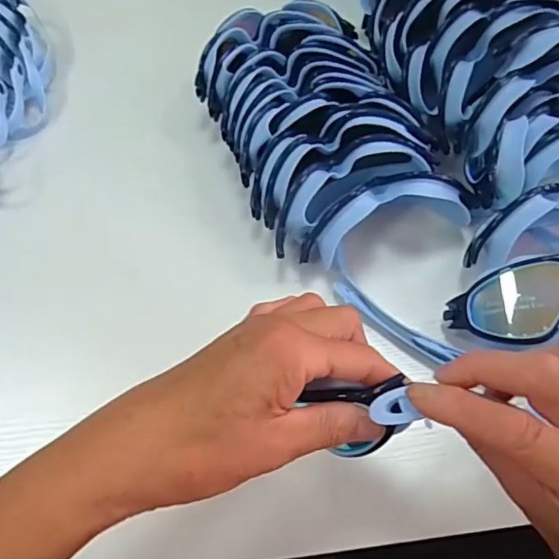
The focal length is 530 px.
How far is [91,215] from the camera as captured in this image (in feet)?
1.616

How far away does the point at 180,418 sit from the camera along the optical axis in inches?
8.46

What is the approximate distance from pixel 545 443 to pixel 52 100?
0.568m

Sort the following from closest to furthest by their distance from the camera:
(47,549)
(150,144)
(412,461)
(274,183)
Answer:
1. (47,549)
2. (412,461)
3. (274,183)
4. (150,144)

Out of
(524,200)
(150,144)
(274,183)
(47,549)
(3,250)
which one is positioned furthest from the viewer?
(150,144)

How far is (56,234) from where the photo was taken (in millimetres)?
481

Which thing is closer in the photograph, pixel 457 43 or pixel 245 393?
pixel 245 393

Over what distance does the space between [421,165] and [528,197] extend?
8.7 cm

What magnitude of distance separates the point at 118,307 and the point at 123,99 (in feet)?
0.845

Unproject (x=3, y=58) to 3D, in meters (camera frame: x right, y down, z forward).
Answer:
(-0.278, -0.223, 0.552)

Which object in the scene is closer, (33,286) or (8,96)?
(33,286)

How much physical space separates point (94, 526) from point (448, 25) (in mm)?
442

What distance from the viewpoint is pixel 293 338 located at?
22.9cm

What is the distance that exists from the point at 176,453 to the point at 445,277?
0.898ft

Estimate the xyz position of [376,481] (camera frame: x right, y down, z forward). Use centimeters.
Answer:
(6.4, 13.1, 33.8)

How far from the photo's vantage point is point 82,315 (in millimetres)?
456

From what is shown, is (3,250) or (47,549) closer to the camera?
(47,549)

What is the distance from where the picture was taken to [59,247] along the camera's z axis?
47.5 centimetres

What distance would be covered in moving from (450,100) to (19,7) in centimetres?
51.4

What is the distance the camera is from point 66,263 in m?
0.469

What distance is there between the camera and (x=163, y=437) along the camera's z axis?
0.211 metres

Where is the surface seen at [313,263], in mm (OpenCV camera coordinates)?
(29, -13, 427)

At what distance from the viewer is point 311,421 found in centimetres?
24.1
